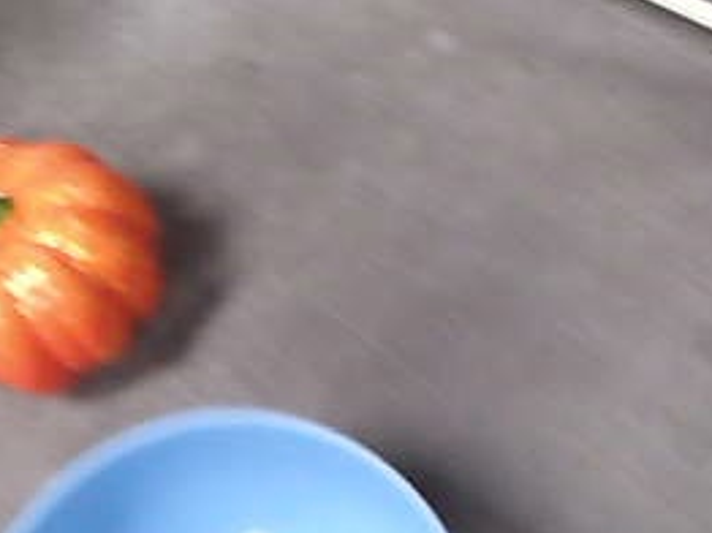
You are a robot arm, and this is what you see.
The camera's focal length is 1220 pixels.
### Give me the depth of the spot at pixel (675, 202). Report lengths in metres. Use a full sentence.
Seen from the camera, the spot at pixel (675, 202) lies at a depth of 0.394 metres.

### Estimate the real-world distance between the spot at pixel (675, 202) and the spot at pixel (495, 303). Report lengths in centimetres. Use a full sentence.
The 3D distance between the spot at pixel (675, 202) and the spot at pixel (495, 303) comes to 6.2 centimetres.

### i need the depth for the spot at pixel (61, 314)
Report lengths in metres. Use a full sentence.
The distance from the camera to the spot at pixel (61, 314) is 0.372 metres.

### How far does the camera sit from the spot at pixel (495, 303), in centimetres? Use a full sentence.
From the viewpoint of this photo, the spot at pixel (495, 303) is 38.9 centimetres away.

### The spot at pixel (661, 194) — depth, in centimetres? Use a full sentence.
Measured from the camera, the spot at pixel (661, 194) is 39.6 centimetres away.

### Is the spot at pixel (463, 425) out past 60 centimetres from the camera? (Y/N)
N

